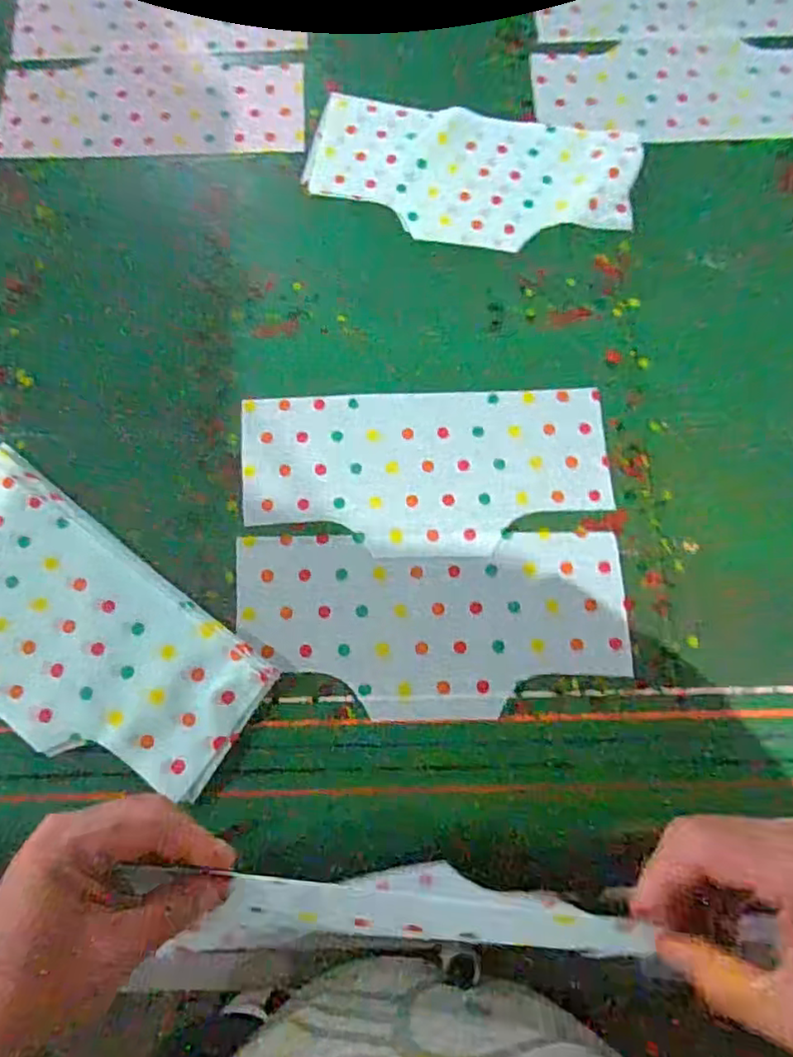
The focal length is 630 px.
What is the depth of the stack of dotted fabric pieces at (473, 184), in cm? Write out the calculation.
Endpoints: (307, 154), (631, 208)
Actual span ≈ 29.3 cm
Span in pixels = √((631 - 307)² + (208 - 154)²) = 328 px
Distance = focal length · actual span / span in pixels = 630 · 29.3 / 328 = 56.3 cm
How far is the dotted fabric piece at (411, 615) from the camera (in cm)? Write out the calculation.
Endpoints: (236, 630), (630, 625)
Actual span ≈ 28.6 cm
Span in pixels = √((630 - 236)² + (630 - 625)²) = 394 px
Distance = focal length · actual span / span in pixels = 630 · 28.6 / 394 = 45.7 cm
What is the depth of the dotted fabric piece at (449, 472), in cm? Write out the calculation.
Endpoints: (242, 481), (610, 470)
Actual span ≈ 28.7 cm
Span in pixels = √((610 - 242)² + (481 - 470)²) = 368 px
Distance = focal length · actual span / span in pixels = 630 · 28.7 / 368 = 49.1 cm
